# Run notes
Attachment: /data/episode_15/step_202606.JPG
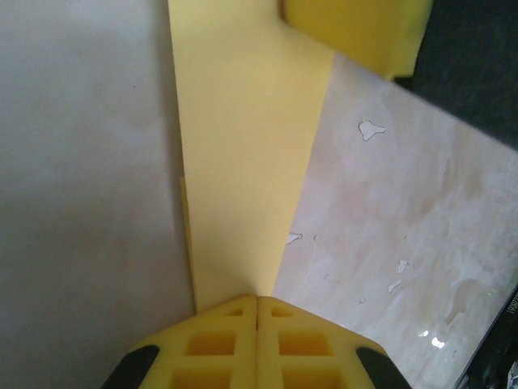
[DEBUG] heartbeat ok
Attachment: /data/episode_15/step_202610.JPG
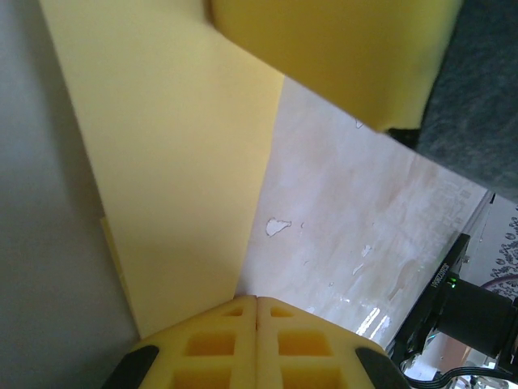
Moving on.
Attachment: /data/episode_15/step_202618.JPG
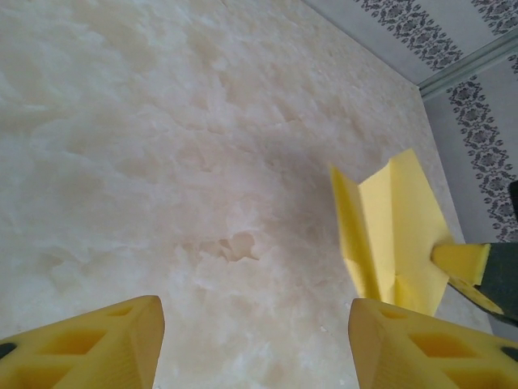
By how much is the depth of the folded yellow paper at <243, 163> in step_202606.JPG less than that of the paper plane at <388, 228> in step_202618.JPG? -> 189 millimetres
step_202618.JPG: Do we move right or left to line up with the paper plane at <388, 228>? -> right
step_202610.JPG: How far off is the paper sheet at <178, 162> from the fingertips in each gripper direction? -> 15 millimetres to the left, 51 millimetres up, 11 millimetres back
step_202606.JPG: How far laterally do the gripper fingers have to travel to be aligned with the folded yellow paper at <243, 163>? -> 4 millimetres to the left
